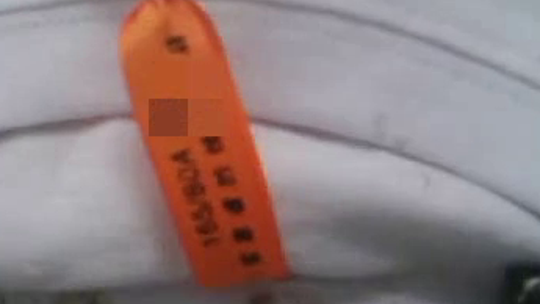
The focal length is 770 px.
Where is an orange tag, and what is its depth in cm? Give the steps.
Pixel: (190, 110)
Endpoints: (153, 158), (247, 125)
Apparent span = √((247 − 153)² + (158 − 125)²) = 100 px
True span ≈ 1.3 cm
Depth = focal length × true span ÷ apparent span = 770 × 1.3 ÷ 100 = 10.0 cm
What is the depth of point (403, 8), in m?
0.112
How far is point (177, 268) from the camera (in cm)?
10.9
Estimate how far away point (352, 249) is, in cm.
11.0
